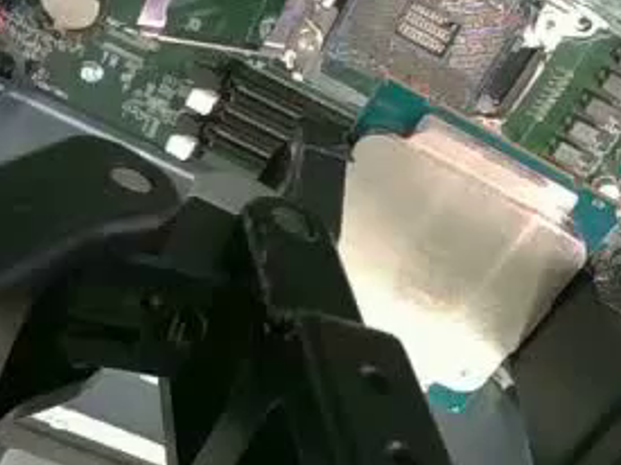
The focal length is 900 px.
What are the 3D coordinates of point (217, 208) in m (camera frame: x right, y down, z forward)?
(-0.012, -0.003, 0.119)

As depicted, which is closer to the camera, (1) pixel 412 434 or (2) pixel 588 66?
(1) pixel 412 434

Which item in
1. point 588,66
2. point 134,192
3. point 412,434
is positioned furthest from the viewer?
point 588,66

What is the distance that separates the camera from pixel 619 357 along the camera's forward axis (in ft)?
0.41

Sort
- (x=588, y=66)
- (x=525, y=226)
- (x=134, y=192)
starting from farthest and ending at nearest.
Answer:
(x=588, y=66) → (x=525, y=226) → (x=134, y=192)

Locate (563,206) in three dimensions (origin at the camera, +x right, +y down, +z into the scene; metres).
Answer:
(0.040, -0.004, 0.140)

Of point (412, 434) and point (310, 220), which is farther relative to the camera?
point (310, 220)

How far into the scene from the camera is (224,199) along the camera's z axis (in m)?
0.12

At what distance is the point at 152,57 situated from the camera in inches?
13.15

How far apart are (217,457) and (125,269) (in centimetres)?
2.3

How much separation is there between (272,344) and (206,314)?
16 millimetres

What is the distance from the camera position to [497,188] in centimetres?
13.8

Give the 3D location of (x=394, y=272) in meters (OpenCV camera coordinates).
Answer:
(0.014, 0.007, 0.148)

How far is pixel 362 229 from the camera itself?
0.14 metres

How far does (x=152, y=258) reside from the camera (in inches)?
4.05

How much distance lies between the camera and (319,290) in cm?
10.0

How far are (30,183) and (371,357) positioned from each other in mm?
40

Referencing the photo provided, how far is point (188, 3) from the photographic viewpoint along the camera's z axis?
1.055 ft

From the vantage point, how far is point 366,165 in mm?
139

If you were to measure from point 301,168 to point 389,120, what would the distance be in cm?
1.7

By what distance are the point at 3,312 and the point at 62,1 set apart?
25.6cm

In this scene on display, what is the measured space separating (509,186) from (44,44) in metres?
0.24
